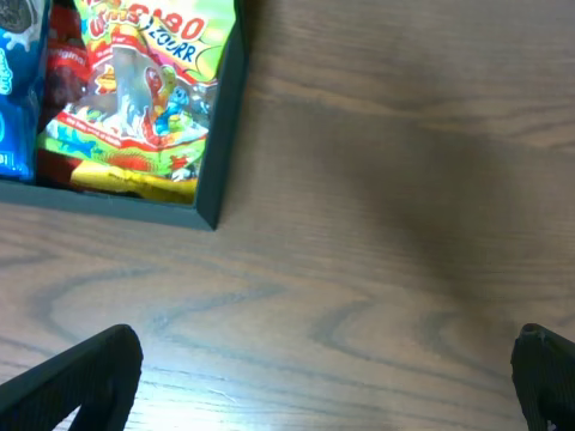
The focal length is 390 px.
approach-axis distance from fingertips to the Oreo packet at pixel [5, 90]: 0.205 m
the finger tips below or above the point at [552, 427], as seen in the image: above
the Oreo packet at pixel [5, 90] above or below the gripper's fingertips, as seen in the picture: above
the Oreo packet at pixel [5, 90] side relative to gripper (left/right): left
